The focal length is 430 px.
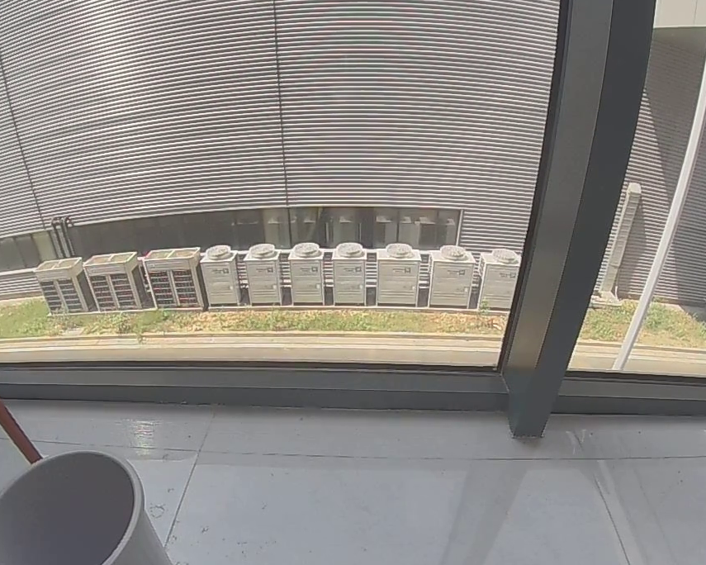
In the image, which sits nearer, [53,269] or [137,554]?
[137,554]

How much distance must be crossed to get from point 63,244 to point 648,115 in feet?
3.903

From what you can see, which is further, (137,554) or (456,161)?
(456,161)

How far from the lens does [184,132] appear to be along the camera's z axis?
2.491 feet

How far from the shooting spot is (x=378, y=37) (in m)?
0.691

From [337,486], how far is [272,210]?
0.528 metres

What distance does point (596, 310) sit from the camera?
88.0 cm

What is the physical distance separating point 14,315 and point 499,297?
1164 millimetres

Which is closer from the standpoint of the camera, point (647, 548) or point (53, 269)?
point (647, 548)

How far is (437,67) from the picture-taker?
0.707 meters

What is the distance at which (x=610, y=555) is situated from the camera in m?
0.558

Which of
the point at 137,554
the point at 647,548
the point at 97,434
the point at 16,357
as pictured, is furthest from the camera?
the point at 16,357

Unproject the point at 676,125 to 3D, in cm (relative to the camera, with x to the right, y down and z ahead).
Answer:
(60.0, -33.3, 70.8)

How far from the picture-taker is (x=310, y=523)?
636 mm

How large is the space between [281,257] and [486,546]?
65.3 cm

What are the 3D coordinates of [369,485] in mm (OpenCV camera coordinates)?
(31, 361, 712)

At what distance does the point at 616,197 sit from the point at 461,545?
1.977 feet

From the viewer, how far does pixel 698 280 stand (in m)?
0.832

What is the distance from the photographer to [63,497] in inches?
18.51

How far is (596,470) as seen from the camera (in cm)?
73.4

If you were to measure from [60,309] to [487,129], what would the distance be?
993mm

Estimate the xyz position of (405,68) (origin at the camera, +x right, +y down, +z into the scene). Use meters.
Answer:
(0.086, -0.360, 0.710)

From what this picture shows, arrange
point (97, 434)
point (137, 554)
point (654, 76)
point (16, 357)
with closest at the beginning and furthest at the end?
point (137, 554) → point (654, 76) → point (97, 434) → point (16, 357)
